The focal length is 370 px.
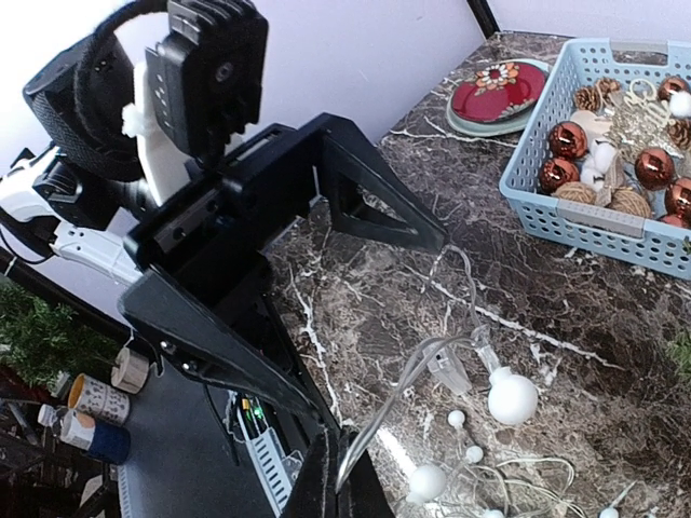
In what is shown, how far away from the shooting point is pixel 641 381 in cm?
22.4

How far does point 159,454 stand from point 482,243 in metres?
0.607

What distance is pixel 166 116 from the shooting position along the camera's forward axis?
0.112 metres

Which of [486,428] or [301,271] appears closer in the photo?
[486,428]

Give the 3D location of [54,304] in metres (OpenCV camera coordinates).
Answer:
(-0.519, 0.083, 0.544)

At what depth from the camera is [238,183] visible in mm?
152

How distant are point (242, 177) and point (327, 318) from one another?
1.155ft

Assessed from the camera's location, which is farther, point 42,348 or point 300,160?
point 42,348

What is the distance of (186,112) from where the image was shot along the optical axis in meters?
0.107

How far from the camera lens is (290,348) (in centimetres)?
49.4

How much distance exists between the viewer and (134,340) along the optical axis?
660 mm

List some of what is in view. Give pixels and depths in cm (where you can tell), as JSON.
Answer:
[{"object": "blue basket", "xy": [572, 216], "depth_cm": 26.6}, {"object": "light string", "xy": [511, 396]}, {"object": "worktop", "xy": [604, 312], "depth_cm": 27.6}, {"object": "red plate", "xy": [500, 93], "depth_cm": 49.5}]

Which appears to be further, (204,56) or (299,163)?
(299,163)

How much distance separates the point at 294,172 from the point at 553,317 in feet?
0.919

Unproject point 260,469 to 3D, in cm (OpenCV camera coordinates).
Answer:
(-9.3, 26.0, 40.2)

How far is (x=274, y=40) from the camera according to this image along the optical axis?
53.8cm

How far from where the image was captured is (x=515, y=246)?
374 mm

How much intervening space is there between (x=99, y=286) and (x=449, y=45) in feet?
2.802
